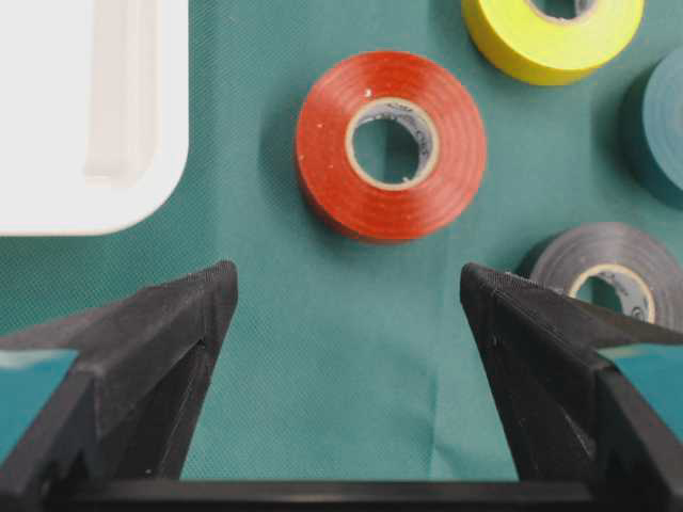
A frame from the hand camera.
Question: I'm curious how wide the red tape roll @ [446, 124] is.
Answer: 7.4 cm.

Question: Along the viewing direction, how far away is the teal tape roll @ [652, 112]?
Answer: 27.7 cm.

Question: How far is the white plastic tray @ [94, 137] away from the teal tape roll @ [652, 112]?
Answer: 22.3 cm.

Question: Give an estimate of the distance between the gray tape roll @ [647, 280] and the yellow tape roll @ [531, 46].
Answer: 10.3 cm.

